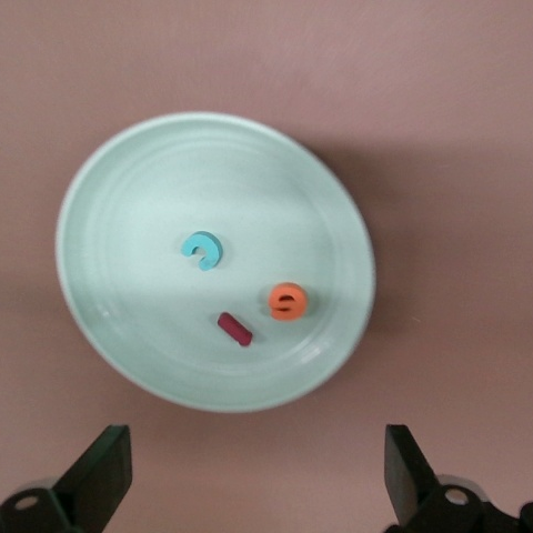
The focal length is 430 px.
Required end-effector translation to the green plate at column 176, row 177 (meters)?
0.057 m to the left, 0.111 m up and 0.108 m forward from the fingertips.

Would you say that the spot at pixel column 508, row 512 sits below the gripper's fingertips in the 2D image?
Yes.

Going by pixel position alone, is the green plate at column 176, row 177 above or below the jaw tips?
In the photo, the green plate at column 176, row 177 is above the jaw tips.

